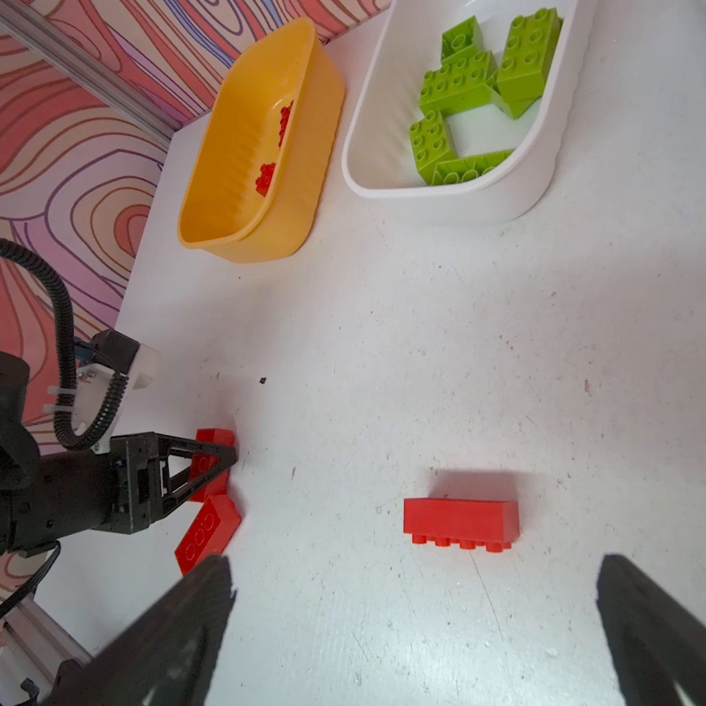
Query: Camera's-eye view: which sideways move, right or left, would risk hitting the lime green lego seen at <532, 40>?
Result: Right
Query: For a grab at the centre of this view, which way should the robot correct to get the red lego seen at <469, 523>, left or right?
Result: Right
Query: Measuring distance in pixels from the image's bottom edge, which of the lime green lego seen at <532, 40> or the red lego seen at <469, 523> is closer?
Result: The red lego
